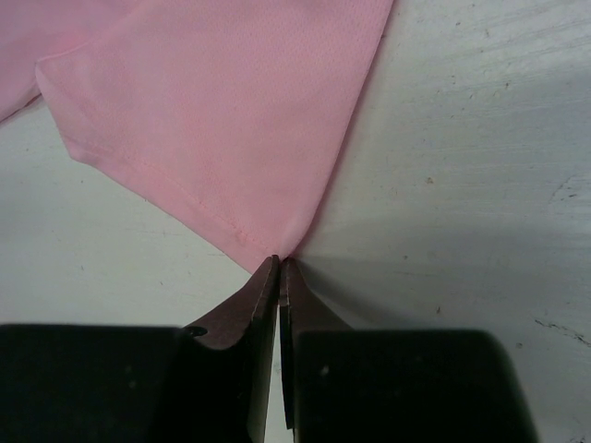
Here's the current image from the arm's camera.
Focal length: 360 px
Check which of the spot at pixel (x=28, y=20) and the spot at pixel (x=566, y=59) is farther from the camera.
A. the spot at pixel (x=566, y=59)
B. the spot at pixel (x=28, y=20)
B
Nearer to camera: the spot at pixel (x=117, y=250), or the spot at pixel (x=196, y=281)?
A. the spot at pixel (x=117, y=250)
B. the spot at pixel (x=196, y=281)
B
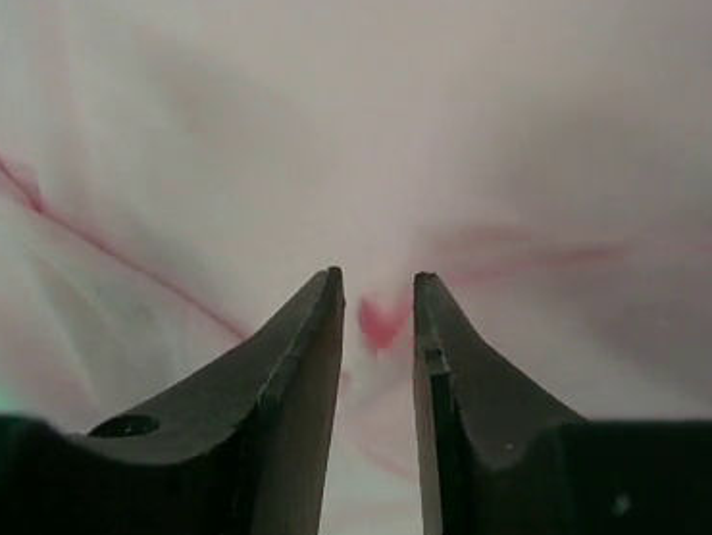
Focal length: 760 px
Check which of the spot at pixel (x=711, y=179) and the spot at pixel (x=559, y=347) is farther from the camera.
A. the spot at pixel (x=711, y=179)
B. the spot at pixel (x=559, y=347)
B
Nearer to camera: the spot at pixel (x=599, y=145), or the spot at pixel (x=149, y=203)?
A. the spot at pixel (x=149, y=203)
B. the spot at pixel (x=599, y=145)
B
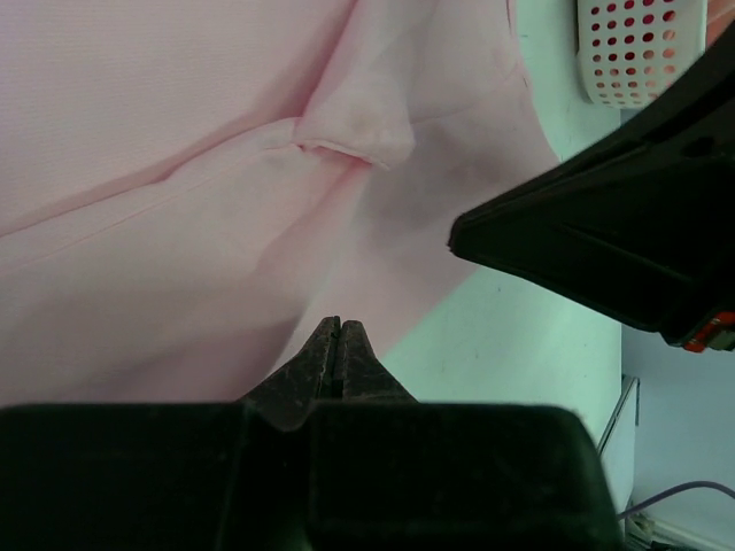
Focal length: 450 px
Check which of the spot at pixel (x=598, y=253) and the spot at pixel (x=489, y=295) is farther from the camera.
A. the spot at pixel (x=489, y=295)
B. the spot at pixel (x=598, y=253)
A
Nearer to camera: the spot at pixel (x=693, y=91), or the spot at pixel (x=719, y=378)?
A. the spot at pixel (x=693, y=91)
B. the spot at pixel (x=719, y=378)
A
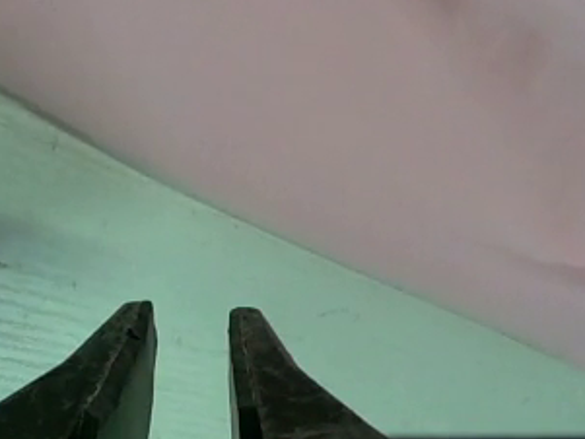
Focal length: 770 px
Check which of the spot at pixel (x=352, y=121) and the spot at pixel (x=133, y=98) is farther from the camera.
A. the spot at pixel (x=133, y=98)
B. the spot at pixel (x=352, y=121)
B
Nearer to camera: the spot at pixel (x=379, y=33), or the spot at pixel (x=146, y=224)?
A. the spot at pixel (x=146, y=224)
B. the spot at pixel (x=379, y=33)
A
